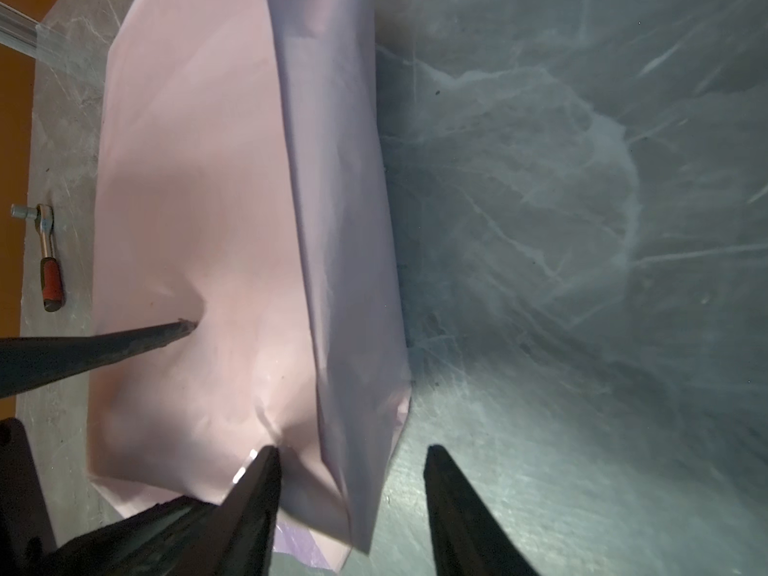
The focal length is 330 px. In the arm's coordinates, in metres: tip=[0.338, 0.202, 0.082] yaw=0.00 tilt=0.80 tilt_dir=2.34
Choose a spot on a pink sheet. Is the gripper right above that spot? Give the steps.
Pink sheet: at (243, 219)
Where the gripper would land: (347, 461)
Offset right in the picture ≈ -0.031 m
Offset up in the picture ≈ 0.068 m
Picture right, in the arm's axes = (cos(yaw), sin(yaw)) = (cos(0.00), sin(0.00)) = (1.000, 0.000)
Picture up, in the arm's axes = (-sin(yaw), cos(yaw)) = (0.000, 1.000)
Move = offset right × picture right + offset up × picture up = -0.031 × (1.000, 0.000) + 0.068 × (0.000, 1.000) = (-0.031, 0.068) m
Target = tip + move = (0.338, 0.202) + (-0.031, 0.068) = (0.307, 0.270) m
Distance to move = √((-0.031)² + 0.068²) = 0.075 m
Lined up (within 0.02 m)? 0.075 ≥ 0.02, so no
